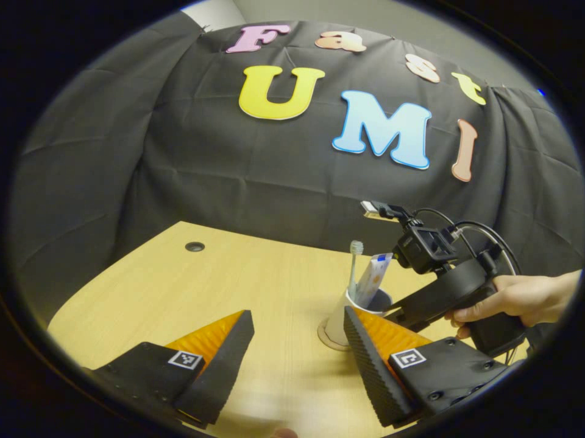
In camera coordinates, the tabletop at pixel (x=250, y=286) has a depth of 45 centimeters.
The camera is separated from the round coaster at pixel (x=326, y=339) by 30 centimeters.
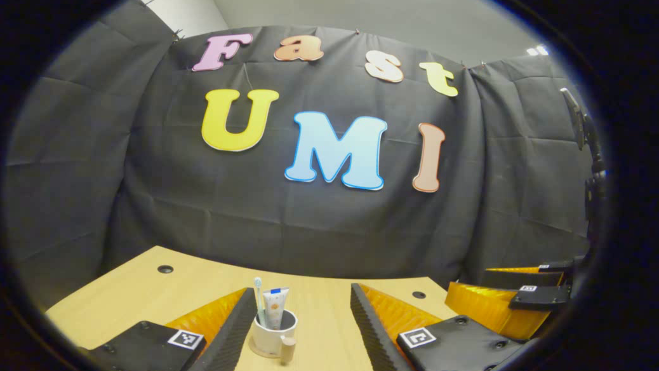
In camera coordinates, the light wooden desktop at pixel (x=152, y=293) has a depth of 32 centimeters.
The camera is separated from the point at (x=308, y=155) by 82 centimeters.
